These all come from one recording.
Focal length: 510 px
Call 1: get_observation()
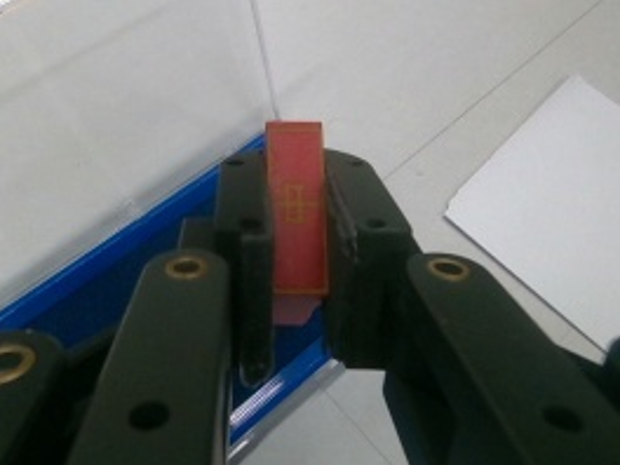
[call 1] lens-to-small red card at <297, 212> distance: 10.5 cm.
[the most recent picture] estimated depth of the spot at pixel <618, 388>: 6.8 cm.
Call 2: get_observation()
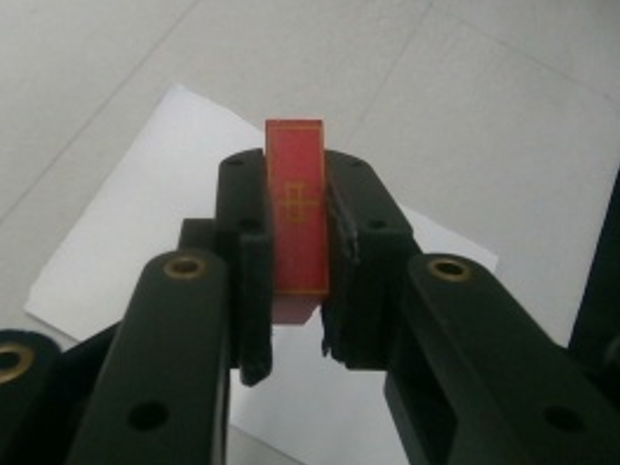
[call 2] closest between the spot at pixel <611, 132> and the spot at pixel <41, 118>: The spot at pixel <41, 118>.
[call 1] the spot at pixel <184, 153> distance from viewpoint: 21.3 cm.
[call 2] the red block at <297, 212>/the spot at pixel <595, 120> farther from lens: The spot at pixel <595, 120>.
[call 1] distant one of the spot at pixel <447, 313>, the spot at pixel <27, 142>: The spot at pixel <27, 142>.
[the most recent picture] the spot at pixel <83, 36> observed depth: 20.6 cm.
